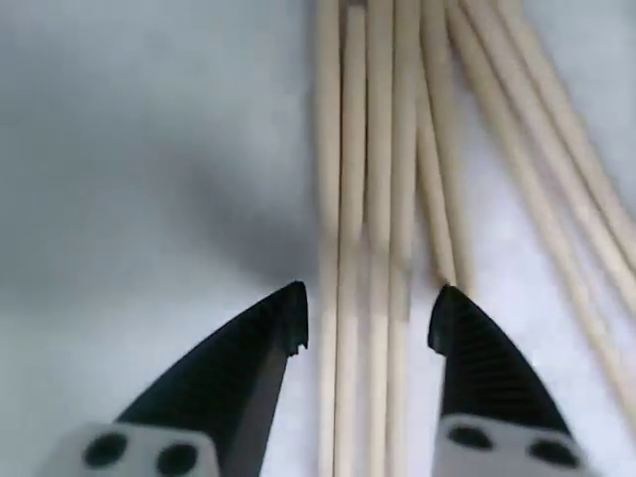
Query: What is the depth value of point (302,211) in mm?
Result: 134
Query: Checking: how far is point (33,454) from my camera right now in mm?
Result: 155
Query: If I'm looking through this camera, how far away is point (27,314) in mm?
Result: 139
